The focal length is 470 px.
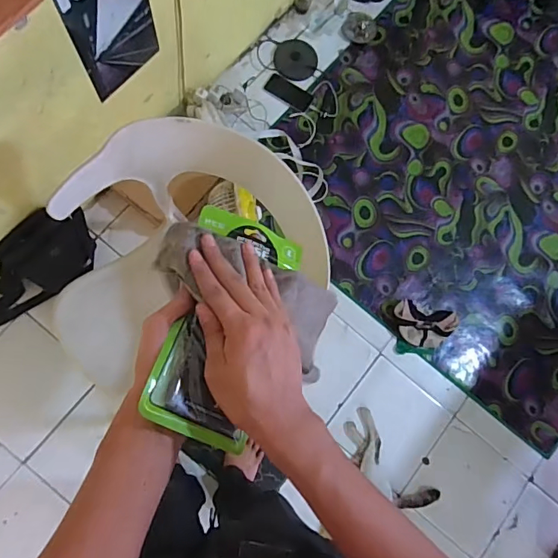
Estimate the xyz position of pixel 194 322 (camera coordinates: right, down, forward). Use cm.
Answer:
(-7.3, 3.8, 40.5)

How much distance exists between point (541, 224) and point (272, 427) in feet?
4.974

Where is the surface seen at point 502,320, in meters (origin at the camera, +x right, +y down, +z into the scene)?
(0.719, 0.134, 1.495)

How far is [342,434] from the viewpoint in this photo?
135.3 centimetres

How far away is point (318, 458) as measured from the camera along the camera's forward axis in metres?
0.355

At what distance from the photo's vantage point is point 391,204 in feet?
5.031

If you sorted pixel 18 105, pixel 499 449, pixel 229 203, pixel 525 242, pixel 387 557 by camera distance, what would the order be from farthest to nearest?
pixel 525 242, pixel 499 449, pixel 229 203, pixel 18 105, pixel 387 557

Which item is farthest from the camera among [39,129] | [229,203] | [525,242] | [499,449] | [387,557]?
[525,242]

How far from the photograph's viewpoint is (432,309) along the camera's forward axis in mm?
1476

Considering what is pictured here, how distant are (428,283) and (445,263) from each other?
89 millimetres

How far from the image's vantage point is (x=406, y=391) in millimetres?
1407

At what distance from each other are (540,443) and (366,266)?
2.493 feet

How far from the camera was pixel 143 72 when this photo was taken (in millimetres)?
1181

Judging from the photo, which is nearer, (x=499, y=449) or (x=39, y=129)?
(x=39, y=129)

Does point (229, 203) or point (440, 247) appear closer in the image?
point (229, 203)

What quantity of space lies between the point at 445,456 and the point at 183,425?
1.237 m

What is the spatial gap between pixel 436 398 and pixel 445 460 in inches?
7.06

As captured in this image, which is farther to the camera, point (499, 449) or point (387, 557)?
point (499, 449)

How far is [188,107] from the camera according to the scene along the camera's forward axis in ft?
4.563

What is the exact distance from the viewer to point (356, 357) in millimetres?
1404

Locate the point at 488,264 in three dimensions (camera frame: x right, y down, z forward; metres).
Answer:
(0.680, -0.047, 1.512)

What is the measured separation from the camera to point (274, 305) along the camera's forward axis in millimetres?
411

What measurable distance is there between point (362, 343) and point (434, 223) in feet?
1.542
